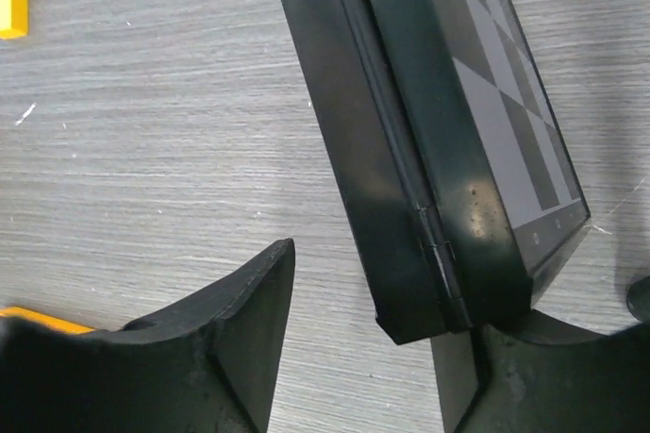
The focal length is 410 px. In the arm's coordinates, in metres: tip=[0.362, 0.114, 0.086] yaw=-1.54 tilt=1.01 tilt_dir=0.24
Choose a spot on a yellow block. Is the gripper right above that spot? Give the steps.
Yellow block: pixel (12, 24)
Spot straight below the gripper: (399, 251)
Offset right in the image ≈ -0.287 m
Offset up in the image ≈ 0.166 m
Image right, in the arm's axes = (cos(yaw), sin(yaw)) = (cos(-1.54), sin(-1.54)) = (0.031, -1.000)
Image up, in the arm's axes = (-sin(yaw), cos(yaw)) = (1.000, 0.031)
Move = offset right × image right + offset up × image up = -0.287 × (0.031, -1.000) + 0.166 × (1.000, 0.031) = (0.157, 0.292) m
New position = tip + move = (0.362, 0.114) + (0.157, 0.292) = (0.519, 0.406) m
Distance to move = √(0.157² + 0.292²) = 0.332 m
Lined up (within 0.02 m)? 0.332 ≥ 0.02, so no
